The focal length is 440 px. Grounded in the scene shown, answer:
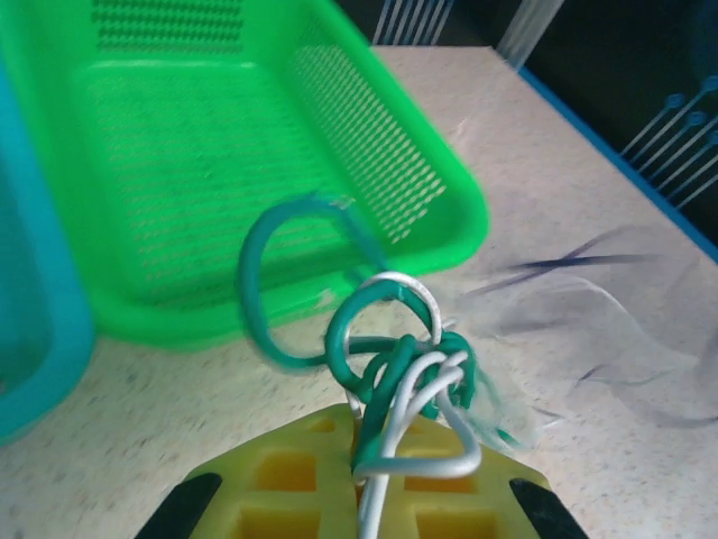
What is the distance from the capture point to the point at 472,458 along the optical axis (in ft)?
0.210

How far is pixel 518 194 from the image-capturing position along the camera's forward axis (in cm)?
49.4

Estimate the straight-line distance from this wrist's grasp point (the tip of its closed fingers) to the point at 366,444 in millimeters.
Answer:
22

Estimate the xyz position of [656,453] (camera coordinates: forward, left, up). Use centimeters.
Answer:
(34.2, -23.6, -14.6)

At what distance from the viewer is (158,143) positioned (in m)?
0.367

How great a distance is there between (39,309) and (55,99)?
208 mm

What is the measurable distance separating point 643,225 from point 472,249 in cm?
39.2

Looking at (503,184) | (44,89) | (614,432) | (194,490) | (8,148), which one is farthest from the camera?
(503,184)

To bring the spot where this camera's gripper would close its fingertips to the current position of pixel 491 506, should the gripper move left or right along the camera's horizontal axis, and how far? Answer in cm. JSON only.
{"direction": "right", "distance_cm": 1.6}

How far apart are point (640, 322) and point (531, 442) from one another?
0.672 ft

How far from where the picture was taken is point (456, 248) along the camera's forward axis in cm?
26.6

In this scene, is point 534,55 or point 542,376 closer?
point 542,376

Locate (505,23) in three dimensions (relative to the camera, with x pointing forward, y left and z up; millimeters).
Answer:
(696, -236, 395)

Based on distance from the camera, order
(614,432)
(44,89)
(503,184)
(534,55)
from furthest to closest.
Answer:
(534,55) → (503,184) → (614,432) → (44,89)

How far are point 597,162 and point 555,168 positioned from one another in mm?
93

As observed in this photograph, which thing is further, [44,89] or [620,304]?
[620,304]

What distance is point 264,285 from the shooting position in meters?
0.318

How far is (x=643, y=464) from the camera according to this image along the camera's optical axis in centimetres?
33.2

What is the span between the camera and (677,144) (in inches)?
23.16

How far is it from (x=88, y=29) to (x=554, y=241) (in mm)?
489

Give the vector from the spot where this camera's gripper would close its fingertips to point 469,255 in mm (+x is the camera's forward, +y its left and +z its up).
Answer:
(178, -67, 43)

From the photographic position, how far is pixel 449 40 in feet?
2.179

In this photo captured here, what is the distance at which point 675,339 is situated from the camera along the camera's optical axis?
430mm

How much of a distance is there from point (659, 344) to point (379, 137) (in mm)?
333

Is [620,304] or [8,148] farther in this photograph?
[620,304]

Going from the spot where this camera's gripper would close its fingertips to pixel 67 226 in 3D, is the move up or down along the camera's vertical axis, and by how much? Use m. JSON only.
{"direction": "up", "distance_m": 0.054}

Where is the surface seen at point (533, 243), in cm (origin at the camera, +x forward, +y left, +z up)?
(45.0, -18.0, 2.7)
